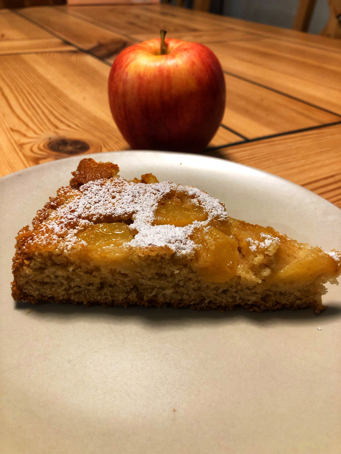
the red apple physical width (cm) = 6.8
